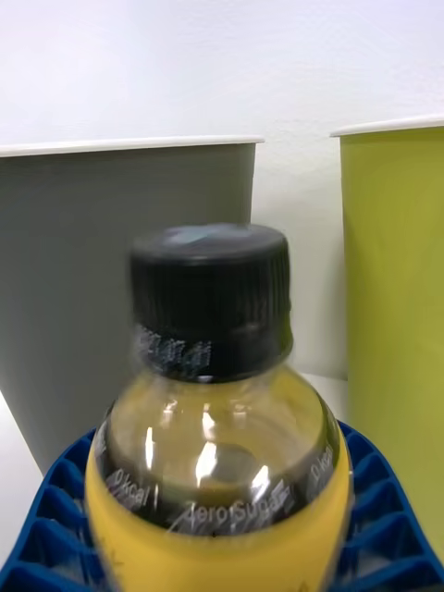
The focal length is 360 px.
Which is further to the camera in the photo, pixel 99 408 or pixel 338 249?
pixel 338 249

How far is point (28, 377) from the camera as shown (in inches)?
7.50

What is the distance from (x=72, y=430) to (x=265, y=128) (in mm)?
266

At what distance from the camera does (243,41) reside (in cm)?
27.7

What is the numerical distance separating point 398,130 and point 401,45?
0.166m

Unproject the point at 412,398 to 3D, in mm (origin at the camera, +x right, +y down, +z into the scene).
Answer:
(92, 49, 172)

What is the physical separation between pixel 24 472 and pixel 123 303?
7.89 inches

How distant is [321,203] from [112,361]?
0.725 ft

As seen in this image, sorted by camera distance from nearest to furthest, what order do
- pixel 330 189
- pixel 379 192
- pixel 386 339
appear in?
1. pixel 379 192
2. pixel 386 339
3. pixel 330 189

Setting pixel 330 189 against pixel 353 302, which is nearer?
pixel 353 302

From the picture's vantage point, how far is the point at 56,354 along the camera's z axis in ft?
0.592

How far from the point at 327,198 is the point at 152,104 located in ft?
0.586

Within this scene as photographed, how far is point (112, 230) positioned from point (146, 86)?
0.750ft

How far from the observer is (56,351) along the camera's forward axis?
0.180 m

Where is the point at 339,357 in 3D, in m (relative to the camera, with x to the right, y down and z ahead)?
(0.122, 0.062, 0.371)

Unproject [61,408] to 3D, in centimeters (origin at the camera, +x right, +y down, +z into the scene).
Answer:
(-8.7, 6.1, 19.8)

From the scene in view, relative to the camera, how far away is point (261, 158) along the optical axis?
31.2 cm

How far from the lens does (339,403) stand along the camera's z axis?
33.7cm

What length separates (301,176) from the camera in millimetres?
307

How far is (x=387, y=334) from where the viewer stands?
0.569 ft

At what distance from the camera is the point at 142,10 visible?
0.294m

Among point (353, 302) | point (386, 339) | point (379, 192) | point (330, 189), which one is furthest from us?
point (330, 189)
